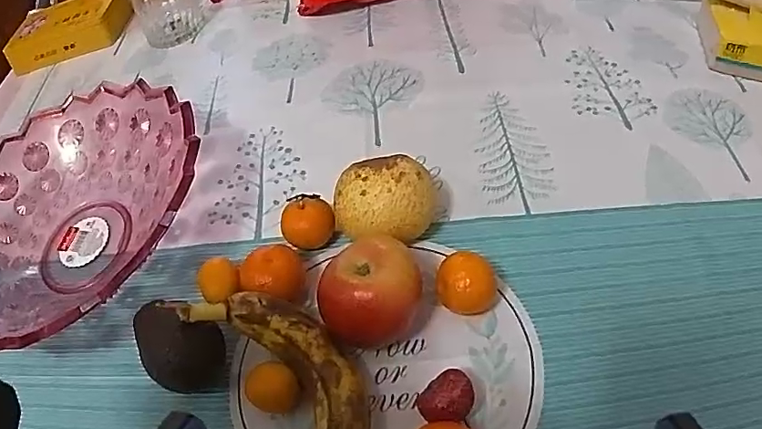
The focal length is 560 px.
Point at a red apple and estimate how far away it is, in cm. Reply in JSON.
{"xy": [370, 288], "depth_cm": 32.5}
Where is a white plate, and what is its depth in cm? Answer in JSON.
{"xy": [500, 361], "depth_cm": 35.4}
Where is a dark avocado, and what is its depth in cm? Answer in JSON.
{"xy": [179, 345], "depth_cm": 31.0}
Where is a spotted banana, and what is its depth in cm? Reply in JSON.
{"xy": [317, 371], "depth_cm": 32.2}
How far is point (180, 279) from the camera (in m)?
0.40
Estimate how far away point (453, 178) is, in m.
0.45
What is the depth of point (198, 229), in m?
0.43
